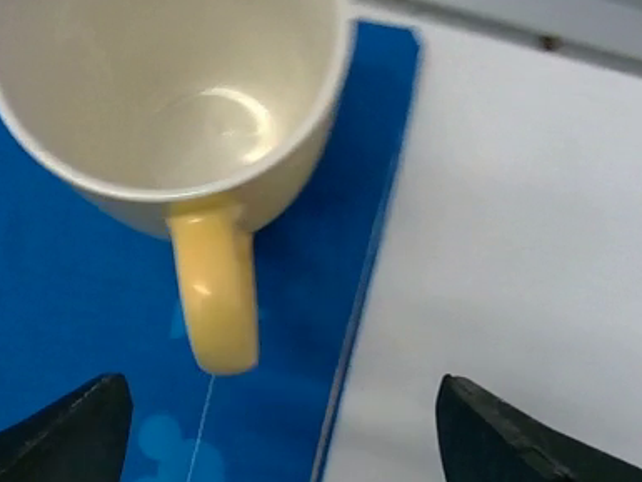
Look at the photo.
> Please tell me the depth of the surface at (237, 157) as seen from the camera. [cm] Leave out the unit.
23.6
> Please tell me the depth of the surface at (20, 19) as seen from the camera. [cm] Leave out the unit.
14.4
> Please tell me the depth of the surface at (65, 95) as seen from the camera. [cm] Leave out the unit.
16.1
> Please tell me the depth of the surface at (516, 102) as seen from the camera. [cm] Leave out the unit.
25.6
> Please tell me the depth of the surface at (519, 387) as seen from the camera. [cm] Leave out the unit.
23.7
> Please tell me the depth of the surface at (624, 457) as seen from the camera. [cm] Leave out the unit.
23.6
